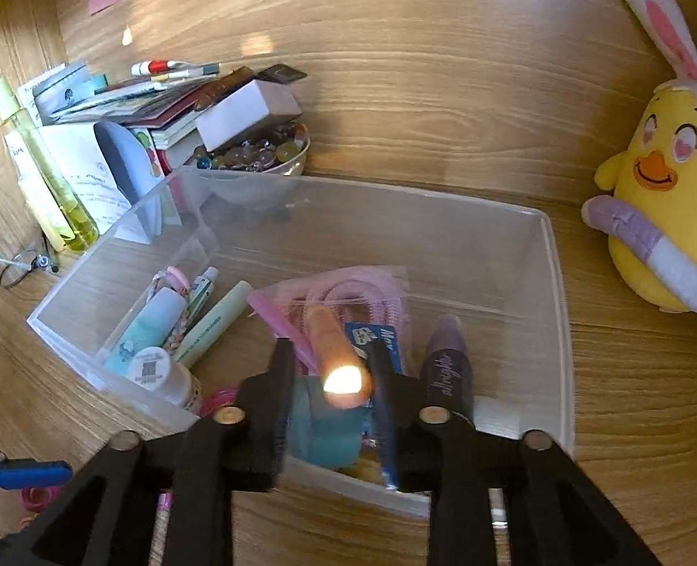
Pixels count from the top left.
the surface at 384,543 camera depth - 12.9 cm.
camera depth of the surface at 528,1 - 18.0 cm.
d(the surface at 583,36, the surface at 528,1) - 5.5 cm.
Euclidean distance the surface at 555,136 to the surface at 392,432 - 30.8 cm.
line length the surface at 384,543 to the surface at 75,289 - 21.5 cm.
